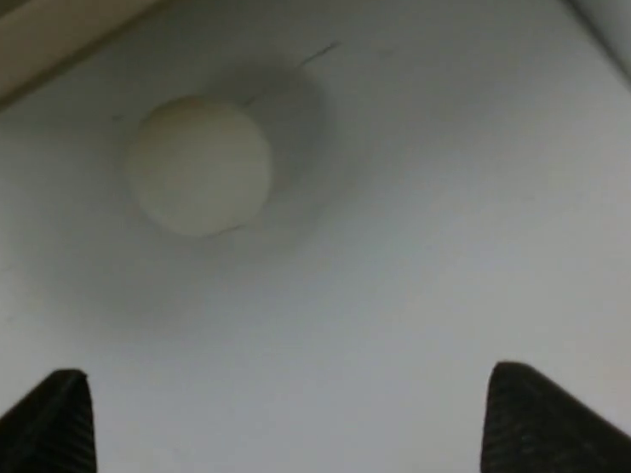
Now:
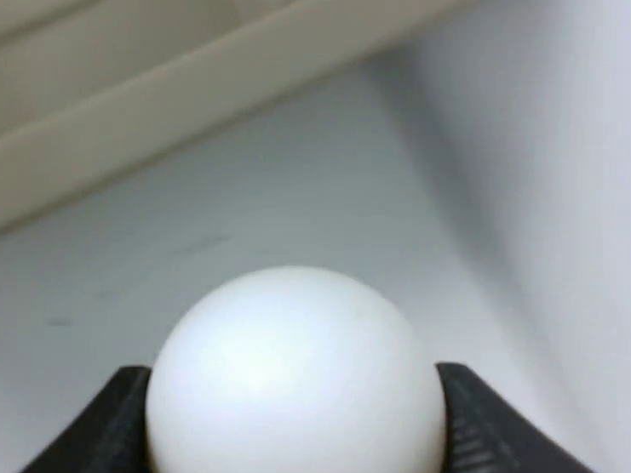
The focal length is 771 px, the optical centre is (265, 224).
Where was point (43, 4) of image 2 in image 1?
out of view
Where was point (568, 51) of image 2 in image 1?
out of view
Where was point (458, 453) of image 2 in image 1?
on the gripper
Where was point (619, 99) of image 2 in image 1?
out of view
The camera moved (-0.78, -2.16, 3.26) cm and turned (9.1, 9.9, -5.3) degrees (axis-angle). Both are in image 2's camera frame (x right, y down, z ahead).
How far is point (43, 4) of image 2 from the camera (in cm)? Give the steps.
In image 1: out of view, so can't triangulate
Estimated depth ~ 21.0 cm
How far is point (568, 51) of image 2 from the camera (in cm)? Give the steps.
In image 1: out of view, so can't triangulate
Estimated depth ~ 18.7 cm
